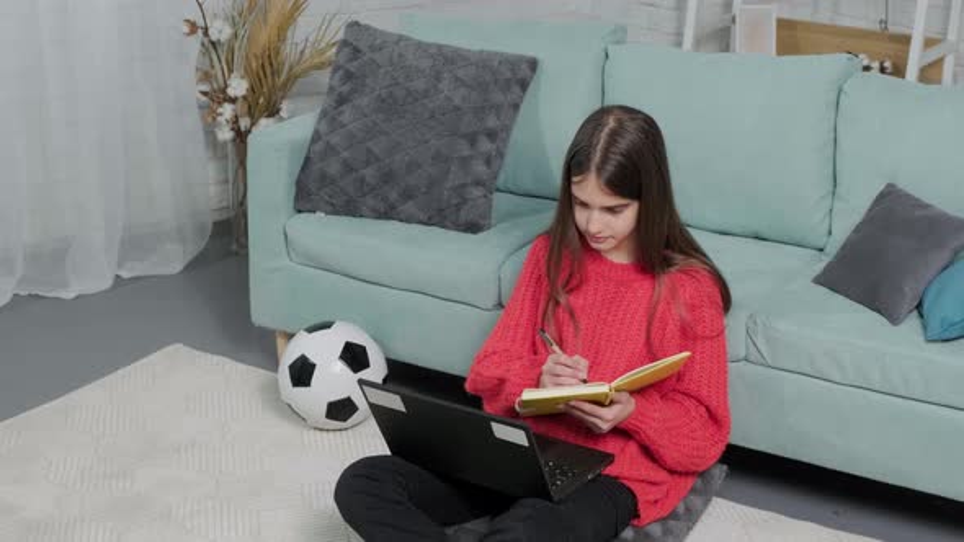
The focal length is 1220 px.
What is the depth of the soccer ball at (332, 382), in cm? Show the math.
Edges: (276, 373), (388, 373)
Actual size ≈ 23.7 cm
Size in pixels = 388 − 276 = 112 px
Depth = focal length × actual size / size in pixels = 1220 × 23.7 / 112 = 258.2 cm
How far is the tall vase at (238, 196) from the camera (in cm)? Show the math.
Edges: (238, 138), (239, 253)
Actual size ≈ 35.8 cm
Size in pixels = √((239 − 238)² + (253 − 138)²) = 115 px
Depth = focal length × actual size / size in pixels = 1220 × 35.8 / 115 = 379.8 cm
